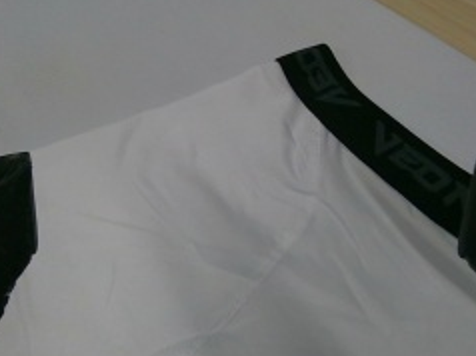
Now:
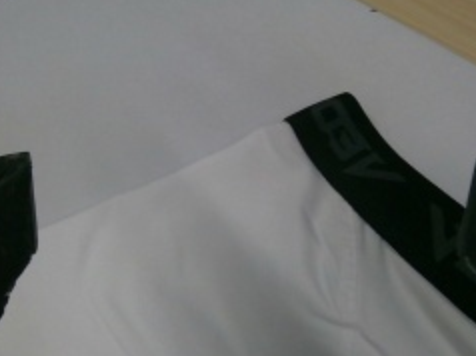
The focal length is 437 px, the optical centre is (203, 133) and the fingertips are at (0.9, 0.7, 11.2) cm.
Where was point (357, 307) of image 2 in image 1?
[317, 181]
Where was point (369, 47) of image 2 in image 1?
[345, 14]
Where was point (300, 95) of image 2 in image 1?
[289, 46]
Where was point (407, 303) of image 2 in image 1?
[353, 181]
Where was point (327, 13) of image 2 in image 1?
out of view
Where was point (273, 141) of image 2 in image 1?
[266, 74]
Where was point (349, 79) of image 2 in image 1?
[327, 35]
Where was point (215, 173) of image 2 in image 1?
[218, 97]
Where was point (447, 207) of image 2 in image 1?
[388, 123]
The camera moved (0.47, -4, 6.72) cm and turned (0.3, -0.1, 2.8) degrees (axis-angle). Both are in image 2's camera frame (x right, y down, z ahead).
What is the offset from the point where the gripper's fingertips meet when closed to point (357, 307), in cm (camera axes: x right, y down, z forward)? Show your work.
Match in image 1: (317, 181)
Lens distortion: small
Corrected for the turn = (317, 181) rotated by (-0.3, 0.1, -2.8) degrees = (320, 178)
Parallax in y = 178 - 307 = -129 px
Pixels from centre = 178 - 133 = 45 px
Depth = (focal length * move down - pixels from centre * move ahead) / parallax = (437 * (-4) - 45 * 6.72) / (-129) = (-1748 - 302.4) / (-129) = -2050.4 / (-129) = 15.9 cm
Right of the camera = (x - centre x) * depth / focal length = (357 - 203) * 15.9 / 437 = 5.6 cm
Down from the camera = (y - centre y) * depth / focal length = (307 - 133) * 15.9 / 437 = 6.3 cm
From the fingertips = (right, down, depth) - fingertips = (5.6, 6.3, 15.9) - (0.9, 0.7, 11.2) = (4.7, 5.6, 4.7) cm
Is that point where the fingertips would close? no
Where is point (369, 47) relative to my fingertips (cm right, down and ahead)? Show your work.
Match in image 1: (345, 14)
Lens distortion: small
Corrected for the turn = (345, 14) rotated by (-0.3, 0.1, -2.8) degrees = (340, 10)
Parallax in y = 10 - 47 = -37 px
Pixels from centre = 10 - 133 = -123 px
Depth = (focal length * move down - pixels from centre * move ahead) / parallax = (437 * (-4) - (-123) * 6.72) / (-37) = (-1748 - (-826.56)) / (-37) = -921.44 / (-37) = 24.9 cm
Right of the camera = (x - centre x) * depth / focal length = (369 - 203) * 24.9 / 437 = 9.5 cm
Down from the camera = (y - centre y) * depth / focal length = (47 - 133) * 24.9 / 437 = -4.9 cm
From the fingertips = (right, down, depth) - fingertips = (9.5, -4.9, 24.9) - (0.9, 0.7, 11.2) = (8.6, -5.6, 13.7) cm
Is that point where the fingertips would close? no
